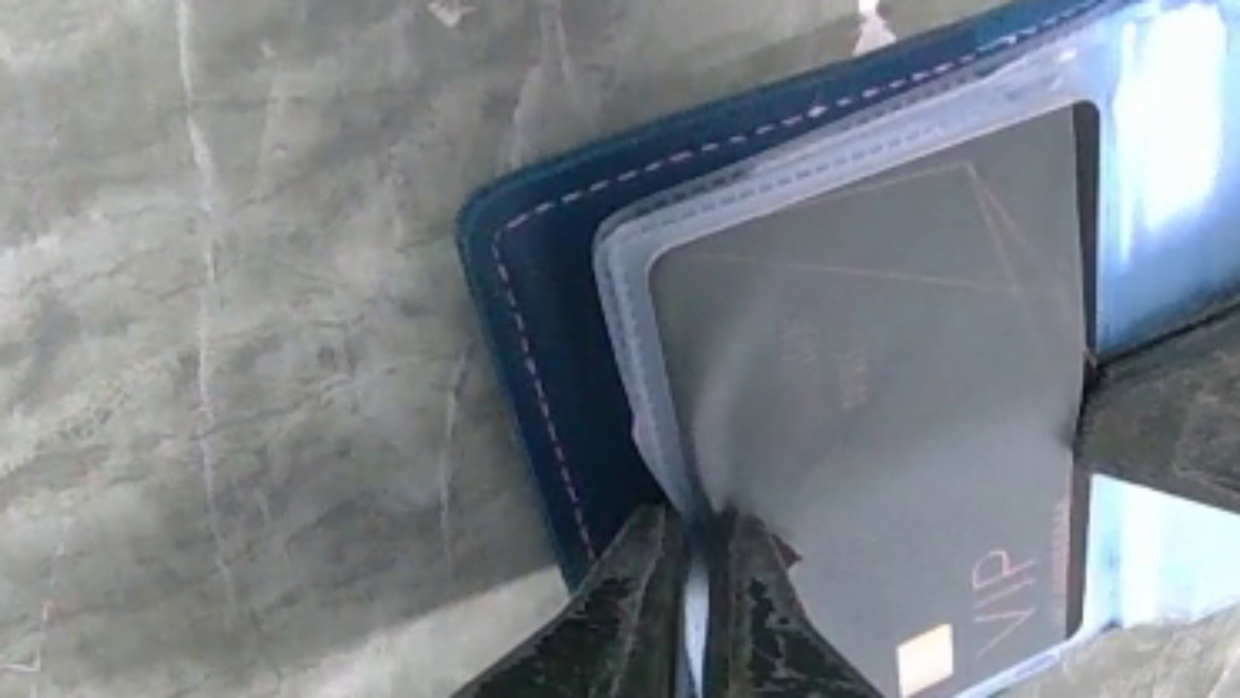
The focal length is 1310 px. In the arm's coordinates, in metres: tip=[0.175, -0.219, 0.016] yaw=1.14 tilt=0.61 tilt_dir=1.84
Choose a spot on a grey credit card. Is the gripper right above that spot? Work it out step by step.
Grey credit card: pixel (870, 342)
Spot straight below the gripper: (723, 499)
Error right in the picture ~ 0.012 m
Error up in the picture ~ 0.023 m
Picture right, in the arm's axes = (cos(yaw), sin(yaw)) = (cos(1.14), sin(1.14)) = (0.418, 0.909)
Picture up, in the arm's axes = (-sin(yaw), cos(yaw)) = (-0.909, 0.418)
Move = error right * picture right + error up * picture up = 0.012 * (0.418, 0.909) + 0.023 * (-0.909, 0.418) = (-0.016, 0.021) m
Target = tip + move = (0.175, -0.219) + (-0.016, 0.021) = (0.159, -0.198) m
Length of the move = sqrt((-0.016)**2 + 0.021**2) = 0.026 m
Lined up (within 0.02 m)? 0.026 >= 0.02, so no
